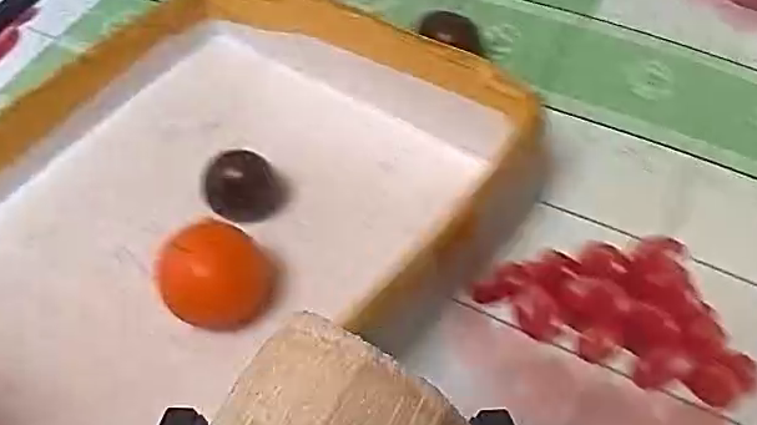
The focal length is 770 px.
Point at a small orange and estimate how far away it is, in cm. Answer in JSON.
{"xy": [211, 273], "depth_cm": 23.3}
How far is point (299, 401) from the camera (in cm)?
10.4
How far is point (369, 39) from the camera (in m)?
0.274
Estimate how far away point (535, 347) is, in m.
0.225
